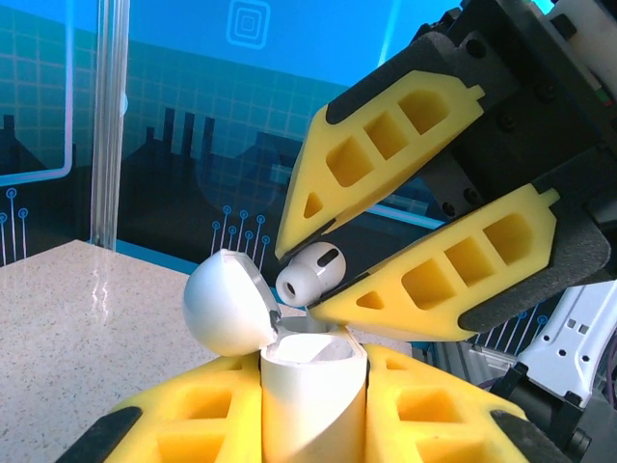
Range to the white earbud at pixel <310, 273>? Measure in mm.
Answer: around 99 mm
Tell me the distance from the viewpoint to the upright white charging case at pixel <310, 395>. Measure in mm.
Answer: around 65 mm
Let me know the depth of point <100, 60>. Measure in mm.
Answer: around 699 mm
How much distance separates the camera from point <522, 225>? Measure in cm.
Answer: around 9.2 cm
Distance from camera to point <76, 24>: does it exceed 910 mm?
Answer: no
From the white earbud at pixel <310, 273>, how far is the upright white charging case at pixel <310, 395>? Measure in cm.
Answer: around 3.9 cm
